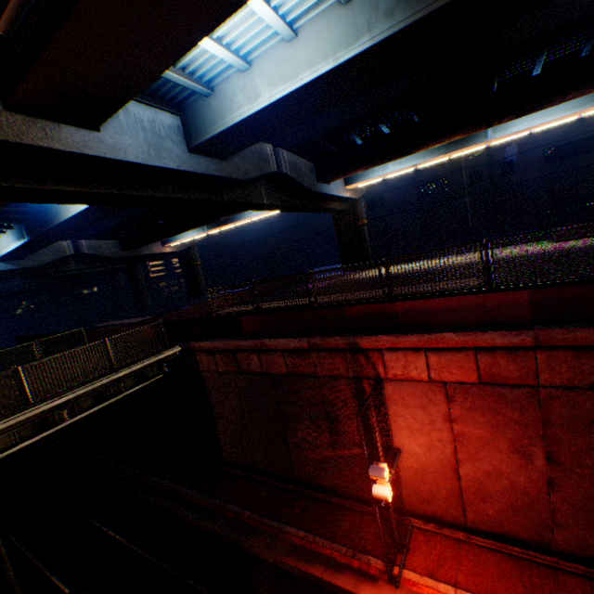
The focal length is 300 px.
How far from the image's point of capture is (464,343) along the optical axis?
752 cm

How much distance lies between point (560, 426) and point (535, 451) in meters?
0.93

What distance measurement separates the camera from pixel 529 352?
7.01 metres

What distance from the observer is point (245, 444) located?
13.1 metres

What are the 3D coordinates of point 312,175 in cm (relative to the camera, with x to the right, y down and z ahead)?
(106, -836, 2050)

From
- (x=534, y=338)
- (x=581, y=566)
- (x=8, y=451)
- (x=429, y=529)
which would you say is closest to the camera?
(x=534, y=338)

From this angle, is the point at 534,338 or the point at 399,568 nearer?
the point at 534,338

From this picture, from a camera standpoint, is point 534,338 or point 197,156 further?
point 197,156

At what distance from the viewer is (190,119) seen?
1123cm

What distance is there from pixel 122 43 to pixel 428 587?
14521 millimetres

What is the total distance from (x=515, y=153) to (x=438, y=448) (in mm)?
35715

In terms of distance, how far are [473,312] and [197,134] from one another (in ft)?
36.7

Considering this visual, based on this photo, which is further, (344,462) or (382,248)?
(382,248)

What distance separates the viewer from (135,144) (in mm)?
9797

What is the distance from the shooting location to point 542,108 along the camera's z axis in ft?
50.9

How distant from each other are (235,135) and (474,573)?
15.5 metres

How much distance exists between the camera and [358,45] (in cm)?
785

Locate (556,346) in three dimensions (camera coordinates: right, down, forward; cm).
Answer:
(587, 112, 672)

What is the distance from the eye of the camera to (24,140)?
7363 millimetres

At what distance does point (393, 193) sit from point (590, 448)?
36.0 m

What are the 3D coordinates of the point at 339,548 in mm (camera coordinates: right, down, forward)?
(1300, 7755, 9141)

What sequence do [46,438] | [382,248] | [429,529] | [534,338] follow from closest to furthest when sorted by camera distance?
[534,338] < [429,529] < [46,438] < [382,248]

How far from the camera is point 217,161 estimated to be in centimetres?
1293
